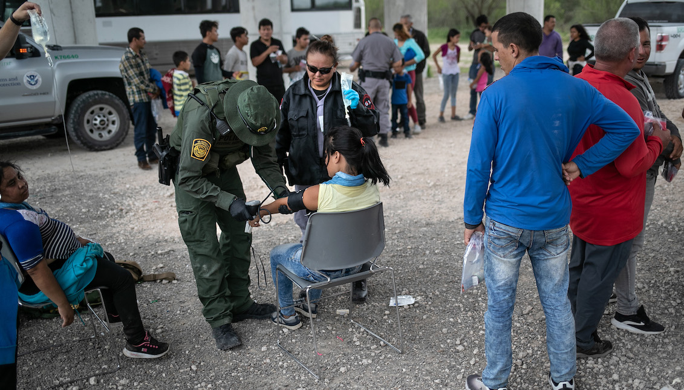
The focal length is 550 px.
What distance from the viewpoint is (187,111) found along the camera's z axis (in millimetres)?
3094

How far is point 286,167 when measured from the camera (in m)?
3.87

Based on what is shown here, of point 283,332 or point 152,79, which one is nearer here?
point 283,332

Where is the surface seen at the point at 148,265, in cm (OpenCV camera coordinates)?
(-161, 59, 461)

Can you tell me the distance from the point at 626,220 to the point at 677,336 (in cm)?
98

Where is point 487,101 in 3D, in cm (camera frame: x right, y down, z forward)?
(62, -40, 236)

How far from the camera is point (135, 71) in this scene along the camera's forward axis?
7043mm

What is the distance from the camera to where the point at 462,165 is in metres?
7.11

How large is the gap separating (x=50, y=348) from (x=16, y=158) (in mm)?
5838

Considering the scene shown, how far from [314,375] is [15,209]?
182cm

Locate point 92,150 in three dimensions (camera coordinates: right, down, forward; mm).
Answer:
(-3803, -672, 8414)

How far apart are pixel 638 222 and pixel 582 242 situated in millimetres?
296

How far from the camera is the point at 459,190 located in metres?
6.18

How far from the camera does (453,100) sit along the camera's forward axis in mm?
10023

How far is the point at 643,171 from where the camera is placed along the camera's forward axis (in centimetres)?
267

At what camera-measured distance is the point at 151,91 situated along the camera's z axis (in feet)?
23.5

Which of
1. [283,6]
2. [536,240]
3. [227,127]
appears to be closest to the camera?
[536,240]

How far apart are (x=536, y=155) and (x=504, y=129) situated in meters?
0.17

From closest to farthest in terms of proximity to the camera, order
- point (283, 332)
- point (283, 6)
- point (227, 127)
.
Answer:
point (227, 127) → point (283, 332) → point (283, 6)

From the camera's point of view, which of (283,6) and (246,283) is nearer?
(246,283)

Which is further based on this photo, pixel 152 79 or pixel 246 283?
pixel 152 79

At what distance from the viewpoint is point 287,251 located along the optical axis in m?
3.31

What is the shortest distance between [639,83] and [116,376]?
334 centimetres
